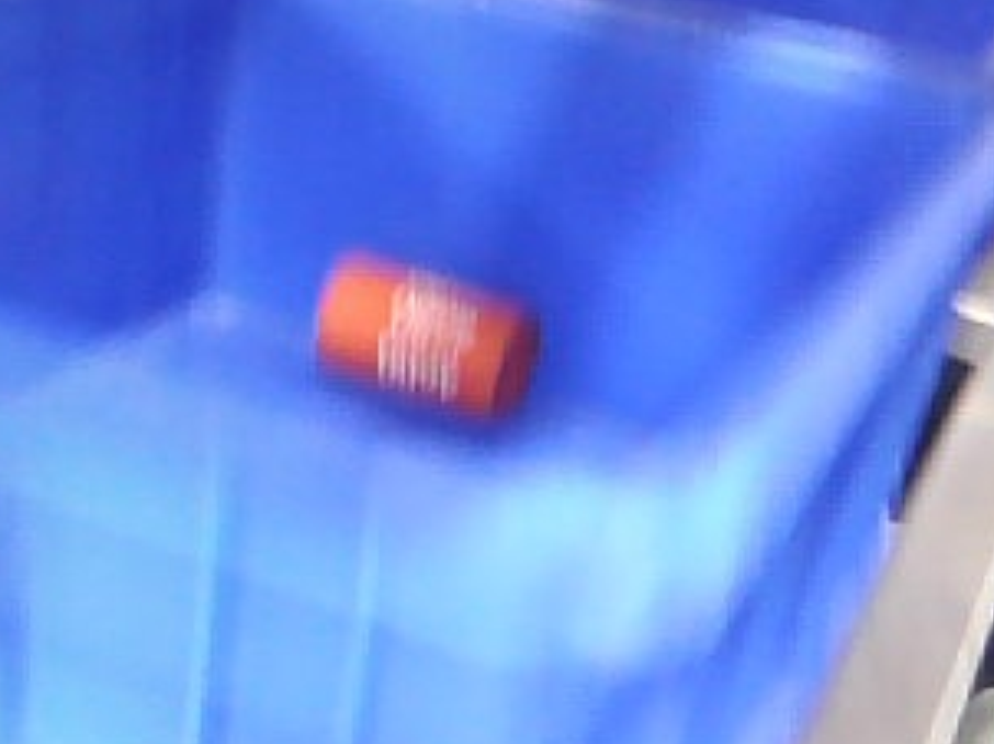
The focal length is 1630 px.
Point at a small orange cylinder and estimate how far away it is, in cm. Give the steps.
Position in the image: (403, 330)
Edge pixels: (322, 304), (533, 369)
Apparent size = sqrt((533 - 322)^2 + (369 - 304)^2) = 221 px
Physical size: about 8.4 cm
Distance = focal length * physical size / apparent size = 1630 * 8.4 / 221 = 62.0 cm
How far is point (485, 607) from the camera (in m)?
0.23
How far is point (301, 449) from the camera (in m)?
0.24
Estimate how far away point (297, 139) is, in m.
0.65
